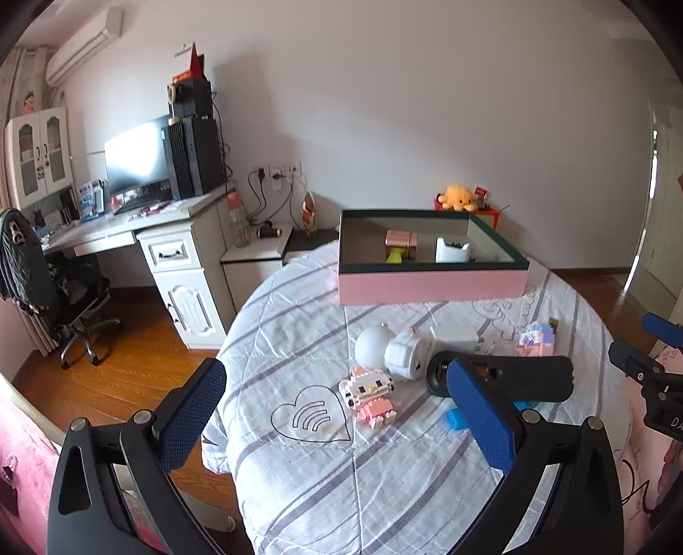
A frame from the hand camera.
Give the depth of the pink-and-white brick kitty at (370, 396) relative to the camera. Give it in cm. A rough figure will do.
The pink-and-white brick kitty at (370, 396) lies at roughly 20 cm from the camera.

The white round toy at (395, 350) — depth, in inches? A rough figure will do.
In camera coordinates, the white round toy at (395, 350) has a depth of 9 in.

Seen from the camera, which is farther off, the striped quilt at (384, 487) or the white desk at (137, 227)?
Comparing the striped quilt at (384, 487) with the white desk at (137, 227), the object at greater depth is the white desk.

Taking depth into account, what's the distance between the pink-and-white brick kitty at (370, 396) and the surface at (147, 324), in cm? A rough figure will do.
The surface at (147, 324) lies at a distance from the pink-and-white brick kitty at (370, 396) of about 174 cm.

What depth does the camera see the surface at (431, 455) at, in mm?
The surface at (431, 455) appears at a camera distance of 167 mm.

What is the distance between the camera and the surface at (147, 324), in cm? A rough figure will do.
The estimated depth of the surface at (147, 324) from the camera is 137 cm.

